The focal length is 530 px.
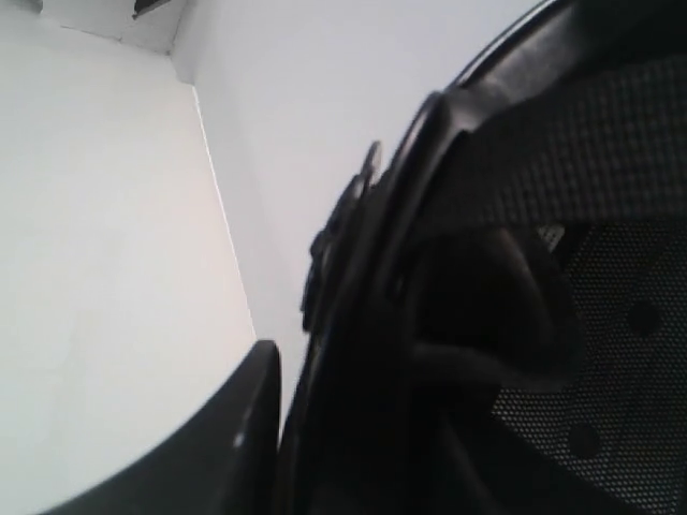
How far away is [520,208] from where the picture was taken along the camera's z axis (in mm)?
69

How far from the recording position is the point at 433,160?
7.9 cm

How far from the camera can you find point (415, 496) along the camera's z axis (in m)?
0.088

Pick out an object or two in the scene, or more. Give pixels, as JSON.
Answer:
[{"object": "black helmet", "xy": [462, 269]}]

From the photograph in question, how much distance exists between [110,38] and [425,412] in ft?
7.130

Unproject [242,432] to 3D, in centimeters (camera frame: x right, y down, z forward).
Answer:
(-1.5, 2.9, 7.9)

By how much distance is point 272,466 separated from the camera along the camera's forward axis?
0.313ft

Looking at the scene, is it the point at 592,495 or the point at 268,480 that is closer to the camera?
the point at 592,495

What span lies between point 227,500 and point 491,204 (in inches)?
1.92

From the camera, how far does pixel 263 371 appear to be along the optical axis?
0.098 meters

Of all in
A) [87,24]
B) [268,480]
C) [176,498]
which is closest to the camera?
[176,498]

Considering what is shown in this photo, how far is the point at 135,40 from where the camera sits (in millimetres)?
1989

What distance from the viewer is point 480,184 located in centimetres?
7.3

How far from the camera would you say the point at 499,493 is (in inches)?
2.48

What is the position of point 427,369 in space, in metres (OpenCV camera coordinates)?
(0.014, 0.022, 0.088)

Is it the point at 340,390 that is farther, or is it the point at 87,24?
the point at 87,24

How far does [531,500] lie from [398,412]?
27mm
